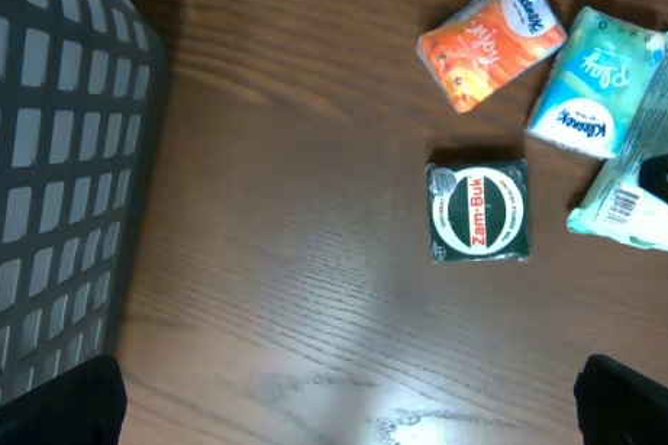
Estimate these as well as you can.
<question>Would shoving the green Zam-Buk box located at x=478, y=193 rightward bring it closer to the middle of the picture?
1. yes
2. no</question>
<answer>2.</answer>
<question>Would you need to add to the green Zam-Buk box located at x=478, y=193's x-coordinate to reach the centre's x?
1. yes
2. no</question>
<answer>2.</answer>
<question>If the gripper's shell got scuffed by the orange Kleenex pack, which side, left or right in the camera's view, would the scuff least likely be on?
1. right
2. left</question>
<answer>2.</answer>
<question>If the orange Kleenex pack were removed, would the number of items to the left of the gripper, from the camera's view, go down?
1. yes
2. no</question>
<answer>2.</answer>
